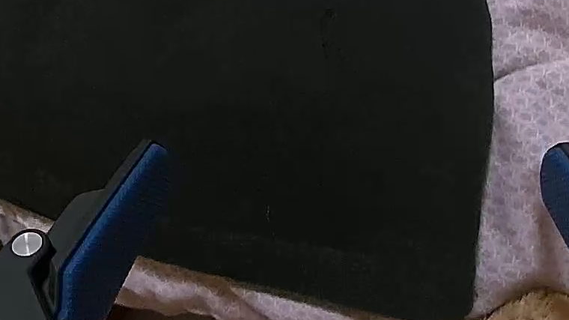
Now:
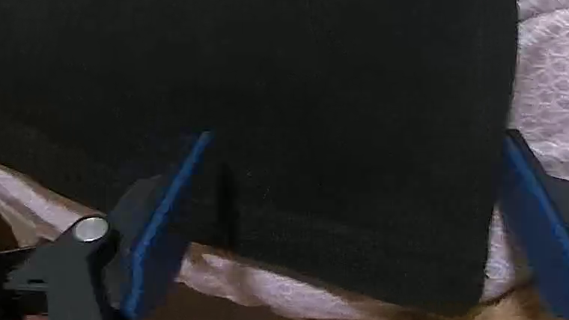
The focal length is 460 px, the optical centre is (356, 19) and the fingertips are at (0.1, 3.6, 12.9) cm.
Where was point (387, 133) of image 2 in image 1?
[386, 174]
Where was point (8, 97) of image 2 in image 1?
[37, 150]
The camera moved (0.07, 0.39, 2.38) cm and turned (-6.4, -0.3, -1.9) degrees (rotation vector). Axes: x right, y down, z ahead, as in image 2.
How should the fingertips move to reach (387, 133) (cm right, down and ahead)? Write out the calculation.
Match in image 1: (386, 174)
Lens distortion: too large to triangulate
Depth by eye: about 11.0 cm
Right of the camera = (x - centre x) * depth / focal length = (387 - 356) * 11.0 / 460 = 0.7 cm
Down from the camera = (y - centre y) * depth / focal length = (133 - 19) * 11.0 / 460 = 2.7 cm
From the fingertips = (right, down, depth) - fingertips = (0.7, 2.7, 11.0) - (0.1, 3.6, 12.9) = (0.6, -0.9, -1.9) cm
Is that point where the fingertips would close? maybe
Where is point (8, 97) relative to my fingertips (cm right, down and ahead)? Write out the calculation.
Match in image 1: (37, 150)
Lens distortion: too large to triangulate
Depth by eye: about 14.5 cm
Right of the camera: about -14.1 cm
Down from the camera: about 3.2 cm
From the fingertips = (right, down, depth) - fingertips = (-14.1, 3.2, 14.5) - (0.1, 3.6, 12.9) = (-14.2, -0.4, 1.6) cm
Is that point where the fingertips would close? no
